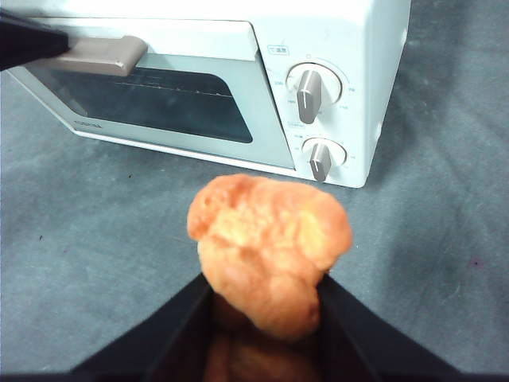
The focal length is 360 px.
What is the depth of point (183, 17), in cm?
22.2
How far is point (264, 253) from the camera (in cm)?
9.7
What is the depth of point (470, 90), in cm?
38.2
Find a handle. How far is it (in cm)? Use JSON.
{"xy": [98, 56], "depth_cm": 24.3}
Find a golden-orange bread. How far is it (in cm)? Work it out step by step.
Location: (271, 235)
Endpoints: (188, 218), (323, 273)
Size in the image = sqrt((323 - 188)**2 + (273 - 218)**2) = 146 px
Physical size ~ 4.3 cm
Depth = focal length * physical size / size in the image = 360 * 4.3 / 146 = 10.6 cm
